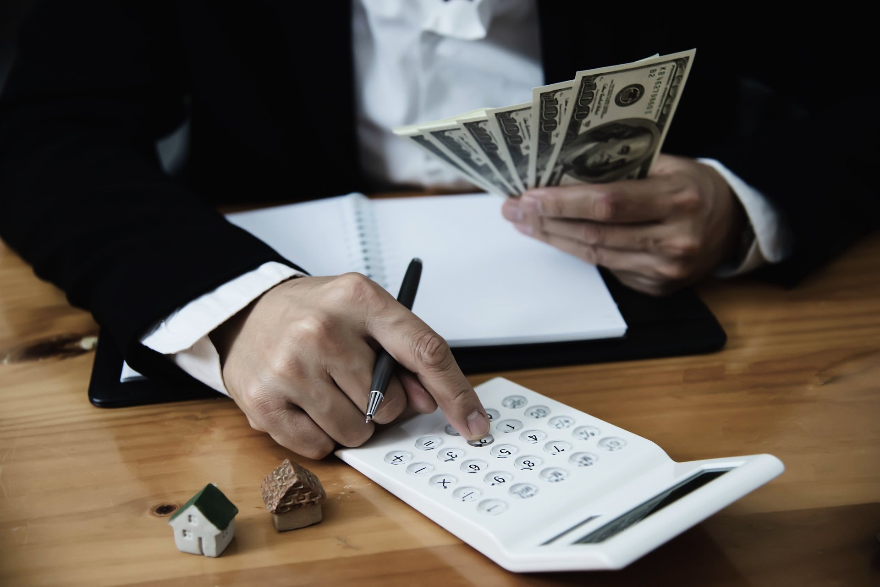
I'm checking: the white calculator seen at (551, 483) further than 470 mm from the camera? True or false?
False.
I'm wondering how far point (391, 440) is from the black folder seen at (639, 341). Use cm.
About 14.3 cm, straight-line.
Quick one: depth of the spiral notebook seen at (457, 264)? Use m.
That's 0.528 m.
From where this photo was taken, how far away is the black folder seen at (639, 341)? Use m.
The depth is 0.478 m.
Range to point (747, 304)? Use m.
Somewhere near 0.520 m.
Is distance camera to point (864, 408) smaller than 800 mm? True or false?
True.
